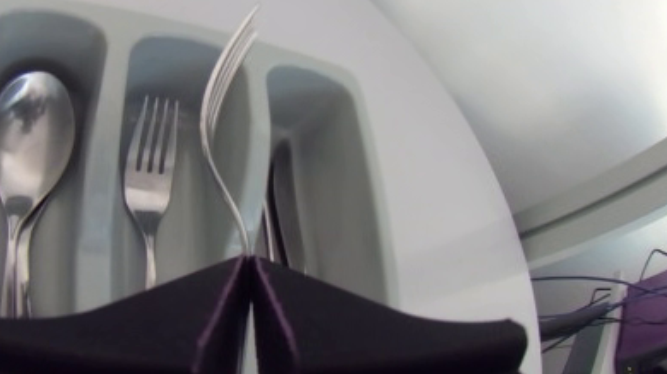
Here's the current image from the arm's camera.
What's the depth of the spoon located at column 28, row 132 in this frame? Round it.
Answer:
13 centimetres
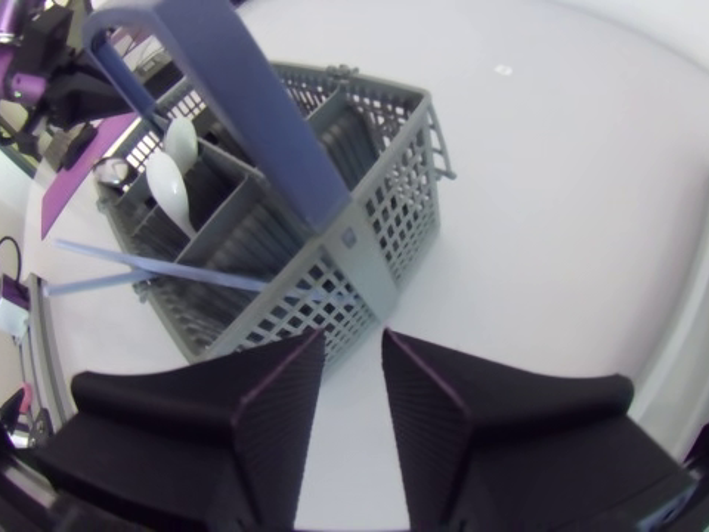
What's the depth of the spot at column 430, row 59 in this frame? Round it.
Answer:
33 centimetres
